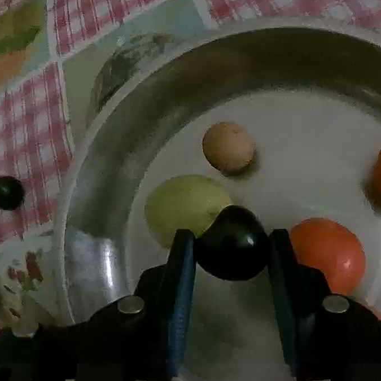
Prompt: Depth-wise, the dark plum at (x=233, y=250) or pixel (x=117, y=124): which comes first?
Response: the dark plum at (x=233, y=250)

Prompt: Give me the depth of pixel (x=178, y=241). (Unit: cm)
Response: 11.7 centimetres

Prompt: How much distance separates the camera from pixel (x=178, y=149)? (Unit: cm)
Response: 19.8 centimetres

Prompt: How far is pixel (x=161, y=45) from where the picture was taken? (Unit: cm)
Response: 21.8 centimetres

Prompt: Is pixel (x=47, y=230) nearer to the camera than pixel (x=144, y=92), or the other way round?
Response: pixel (x=144, y=92)

